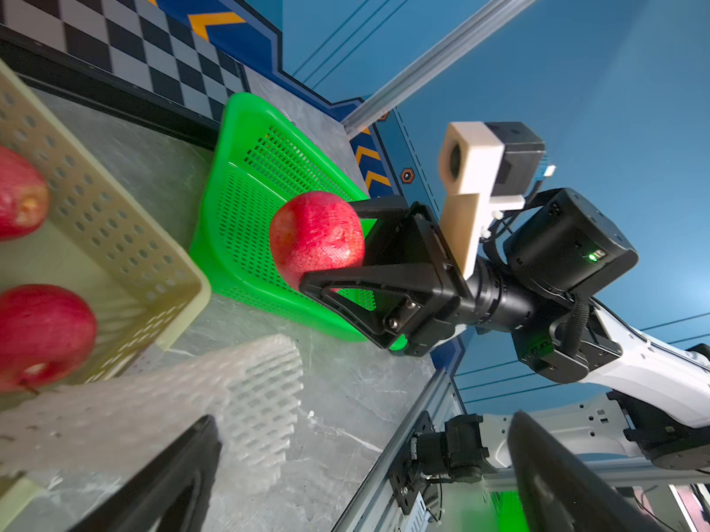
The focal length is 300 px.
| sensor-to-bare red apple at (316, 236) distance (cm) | 17.1 |
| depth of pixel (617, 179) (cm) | 61.9 |
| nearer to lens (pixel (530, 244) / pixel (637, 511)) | pixel (637, 511) |
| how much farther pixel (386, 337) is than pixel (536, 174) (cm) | 4.4 |
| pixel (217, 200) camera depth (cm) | 28.3 |
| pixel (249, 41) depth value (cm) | 56.9 |
